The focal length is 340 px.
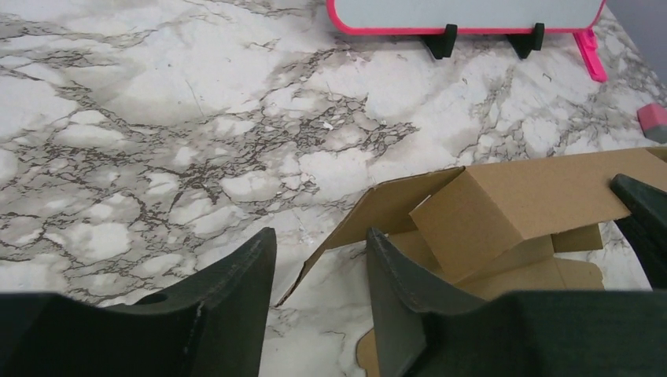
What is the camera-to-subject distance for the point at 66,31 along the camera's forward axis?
22.7 cm

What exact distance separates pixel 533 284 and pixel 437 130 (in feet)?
0.54

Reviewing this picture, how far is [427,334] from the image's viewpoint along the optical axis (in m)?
0.06

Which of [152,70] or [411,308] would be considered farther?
[152,70]

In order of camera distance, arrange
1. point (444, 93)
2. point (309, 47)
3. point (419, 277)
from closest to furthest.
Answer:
point (419, 277) → point (309, 47) → point (444, 93)

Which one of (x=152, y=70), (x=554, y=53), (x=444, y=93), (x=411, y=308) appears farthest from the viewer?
(x=554, y=53)

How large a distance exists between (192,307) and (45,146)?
201mm

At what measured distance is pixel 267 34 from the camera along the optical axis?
29.0cm

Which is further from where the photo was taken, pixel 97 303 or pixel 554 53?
pixel 554 53

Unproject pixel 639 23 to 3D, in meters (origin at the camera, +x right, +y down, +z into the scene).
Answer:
(0.530, -0.296, 0.591)

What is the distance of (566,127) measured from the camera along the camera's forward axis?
1.352 feet

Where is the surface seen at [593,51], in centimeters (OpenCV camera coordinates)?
(38.3, -21.0, 50.3)

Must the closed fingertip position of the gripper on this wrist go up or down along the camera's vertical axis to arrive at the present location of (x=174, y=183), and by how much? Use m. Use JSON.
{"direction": "up", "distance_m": 0.025}

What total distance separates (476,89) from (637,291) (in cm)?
37.9

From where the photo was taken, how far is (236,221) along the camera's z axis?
0.735 ft

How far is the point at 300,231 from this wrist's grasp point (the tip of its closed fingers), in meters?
0.09

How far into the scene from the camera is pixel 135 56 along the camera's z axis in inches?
9.40

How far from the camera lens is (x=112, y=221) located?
0.647 feet

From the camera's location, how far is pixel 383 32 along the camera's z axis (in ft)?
1.02

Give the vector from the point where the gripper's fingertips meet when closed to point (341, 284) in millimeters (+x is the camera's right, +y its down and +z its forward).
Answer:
(11, 45, 86)

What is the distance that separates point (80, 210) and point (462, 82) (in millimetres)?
357

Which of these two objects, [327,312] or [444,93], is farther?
[444,93]

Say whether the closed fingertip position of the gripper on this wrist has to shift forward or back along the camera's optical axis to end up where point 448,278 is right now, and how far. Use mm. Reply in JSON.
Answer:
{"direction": "forward", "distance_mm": 24}

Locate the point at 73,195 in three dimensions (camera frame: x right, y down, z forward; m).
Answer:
(-0.152, 0.002, 0.194)

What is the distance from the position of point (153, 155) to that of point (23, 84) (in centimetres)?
8.5

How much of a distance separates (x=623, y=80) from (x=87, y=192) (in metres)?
0.69

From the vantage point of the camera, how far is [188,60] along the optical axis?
0.25 meters
